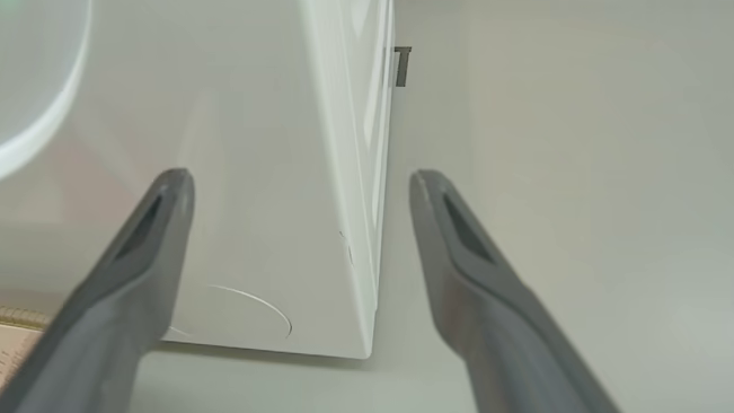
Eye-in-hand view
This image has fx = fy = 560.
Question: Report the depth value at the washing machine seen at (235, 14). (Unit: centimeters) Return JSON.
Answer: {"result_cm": 19.8}

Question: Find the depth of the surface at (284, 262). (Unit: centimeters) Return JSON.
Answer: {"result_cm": 32.9}

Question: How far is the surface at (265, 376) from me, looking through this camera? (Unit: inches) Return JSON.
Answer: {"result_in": 17.6}

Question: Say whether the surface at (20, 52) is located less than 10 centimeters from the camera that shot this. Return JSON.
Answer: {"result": false}

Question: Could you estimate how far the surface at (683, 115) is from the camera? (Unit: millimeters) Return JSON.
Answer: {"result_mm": 607}

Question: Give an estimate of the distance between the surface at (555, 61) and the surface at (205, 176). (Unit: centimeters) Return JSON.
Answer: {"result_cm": 53.6}

